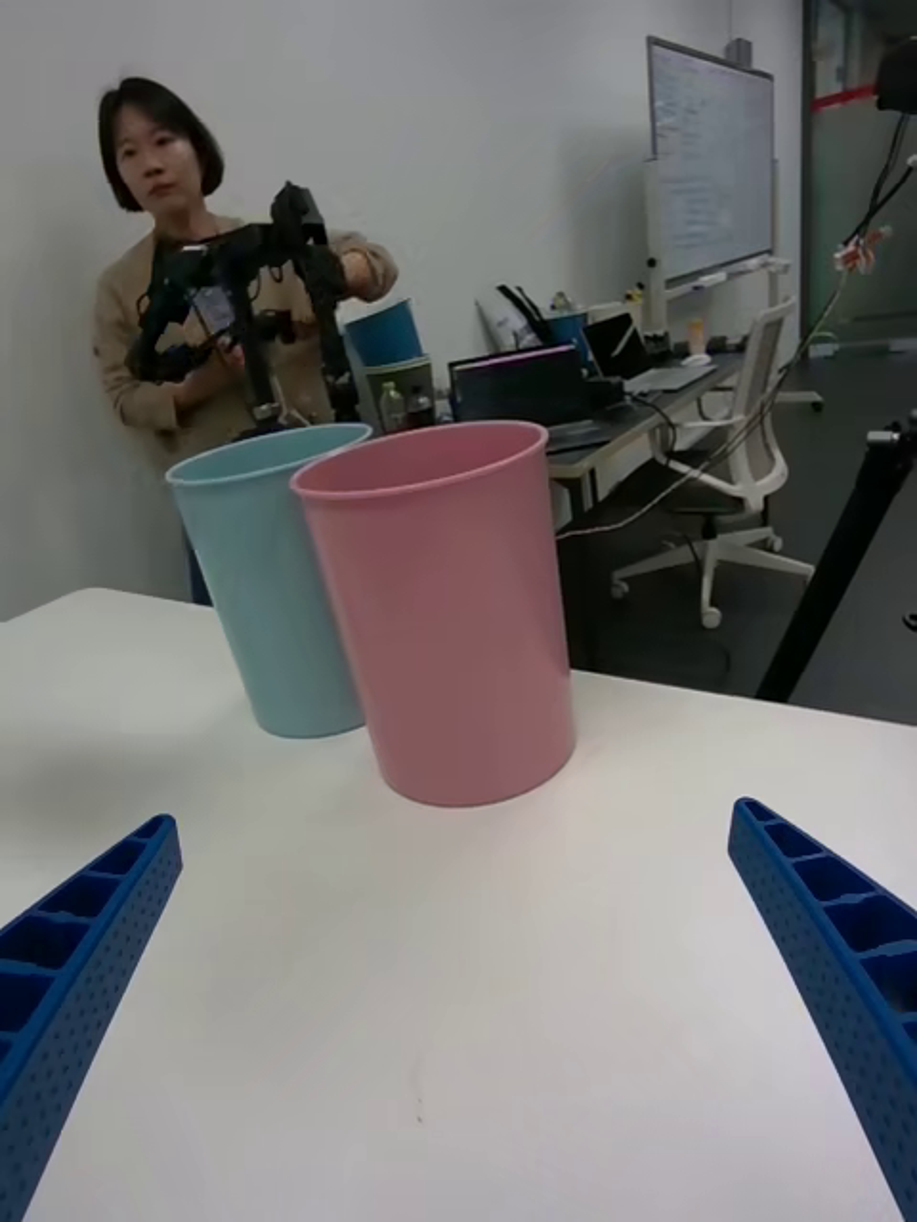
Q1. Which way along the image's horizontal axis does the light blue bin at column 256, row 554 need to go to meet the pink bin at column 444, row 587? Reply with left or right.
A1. Right

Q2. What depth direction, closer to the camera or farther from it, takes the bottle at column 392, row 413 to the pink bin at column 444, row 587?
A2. Closer

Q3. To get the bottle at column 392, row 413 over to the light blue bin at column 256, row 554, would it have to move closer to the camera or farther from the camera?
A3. Closer

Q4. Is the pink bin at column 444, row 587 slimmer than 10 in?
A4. Yep

